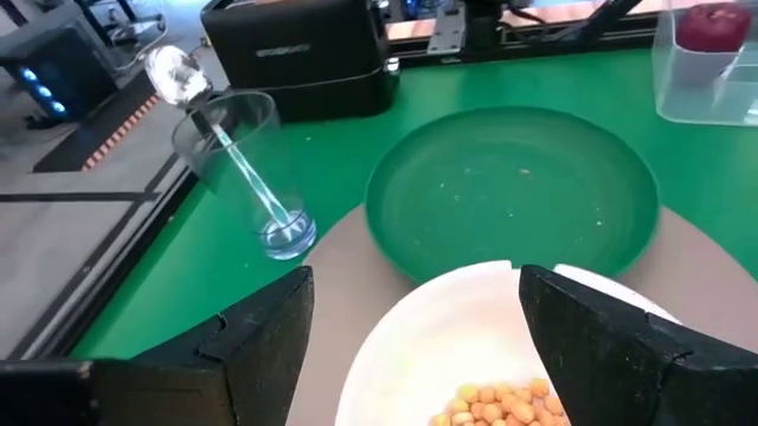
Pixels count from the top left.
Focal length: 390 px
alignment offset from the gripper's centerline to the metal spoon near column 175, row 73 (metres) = left: 0.19 and up: 0.06
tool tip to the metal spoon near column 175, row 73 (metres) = 0.32
